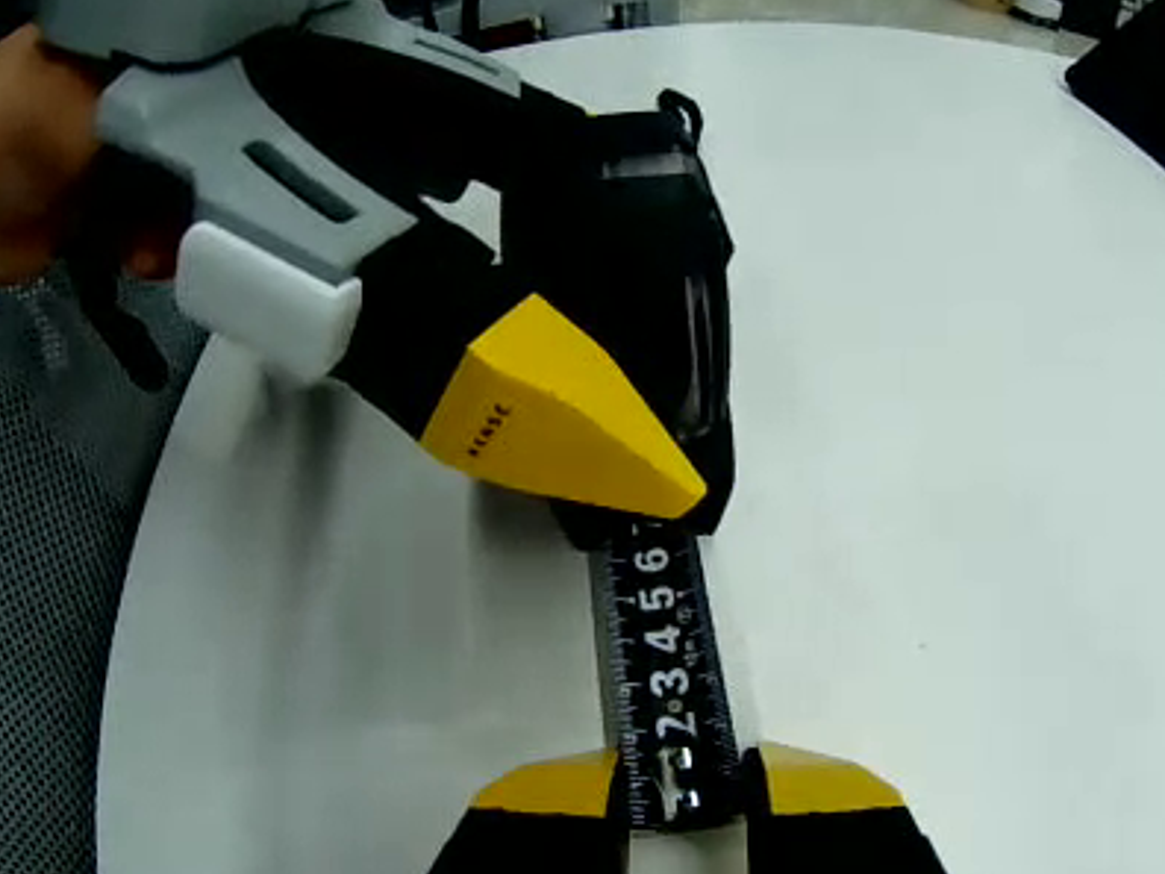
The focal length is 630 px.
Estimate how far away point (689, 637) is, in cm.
12.5
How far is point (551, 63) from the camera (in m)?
0.368
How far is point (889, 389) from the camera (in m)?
0.181
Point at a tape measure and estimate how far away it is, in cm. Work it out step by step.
Location: (660, 663)
Endpoints: (605, 688), (720, 665)
Apparent span = √((720 - 605)² + (688 - 665)²) = 117 px
Actual span ≈ 2.4 cm
Depth = focal length × actual span / apparent span = 630 × 2.4 / 117 = 12.9 cm
